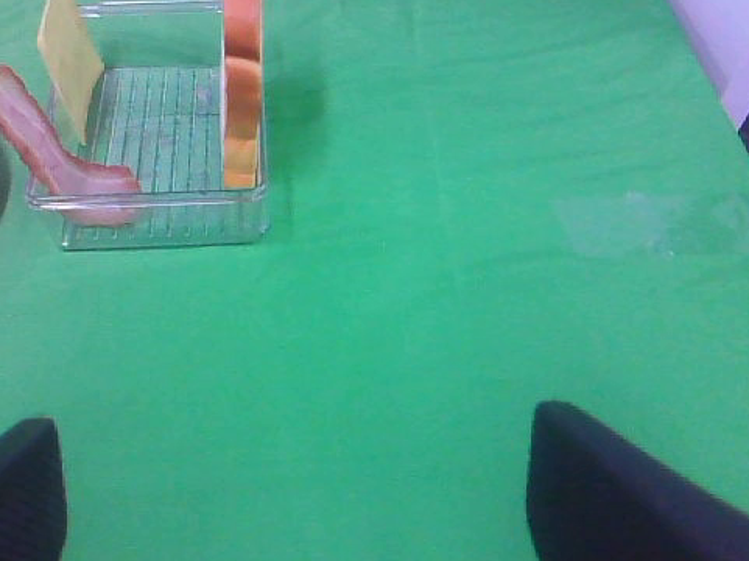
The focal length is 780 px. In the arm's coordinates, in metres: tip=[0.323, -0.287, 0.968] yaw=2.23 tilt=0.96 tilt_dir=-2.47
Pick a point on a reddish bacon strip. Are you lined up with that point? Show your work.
Reddish bacon strip: pixel (14, 111)
Going straight down, the gripper lands: below the image
Error right in the image ≈ -0.143 m
Error up in the image ≈ 0.260 m
Image right, in the arm's axes = (cos(yaw), sin(yaw)) = (cos(2.23), sin(2.23)) = (-0.612, 0.790)
Image up, in the arm's axes = (-sin(yaw), cos(yaw)) = (-0.790, -0.612)
Move = error right · image right + error up · image up = -0.143 · (-0.612, 0.790) + 0.260 · (-0.790, -0.612) = (-0.118, -0.272) m
Goal = tip + move = (0.323, -0.287) + (-0.118, -0.272) = (0.205, -0.559) m
Length of the move = √((-0.118)² + (-0.272)²) = 0.296 m
Lined up (within 0.02 m)? 0.296 ≥ 0.02, so no
